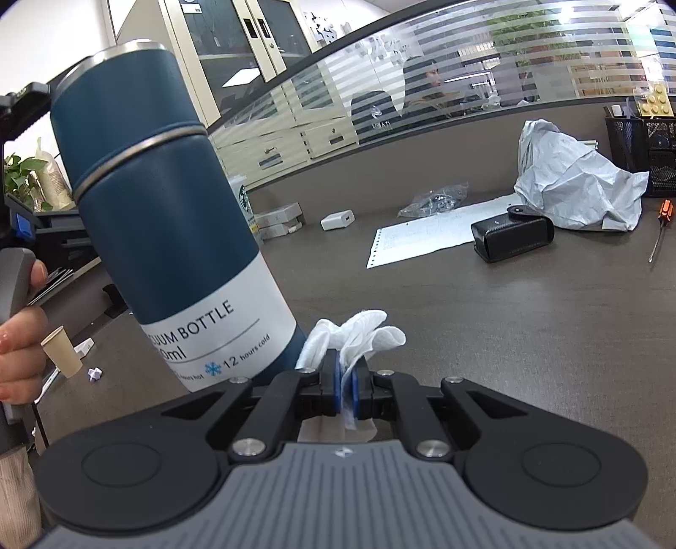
Euclidean distance the crumpled white bag at pixel <579, 190> to the brown desk at pixel <507, 330> ... 19 cm
the spot at pixel <447, 272> range from camera ... 29 cm
the brown desk at pixel <507, 330> camera range ... 19 cm
